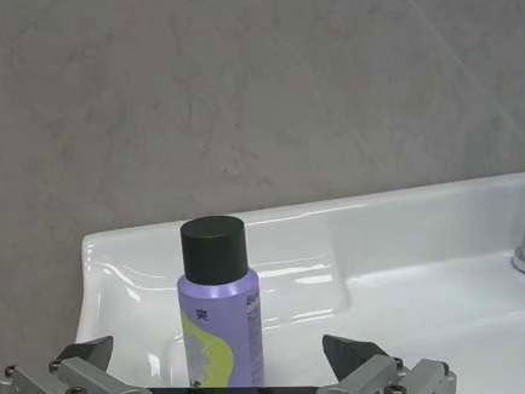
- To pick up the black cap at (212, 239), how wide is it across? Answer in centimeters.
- 3.1 centimeters
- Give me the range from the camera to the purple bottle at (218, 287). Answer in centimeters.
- 23.9 centimeters
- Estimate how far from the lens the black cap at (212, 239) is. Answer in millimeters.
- 233 millimeters
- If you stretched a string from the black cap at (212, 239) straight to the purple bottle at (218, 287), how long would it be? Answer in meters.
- 0.025 meters
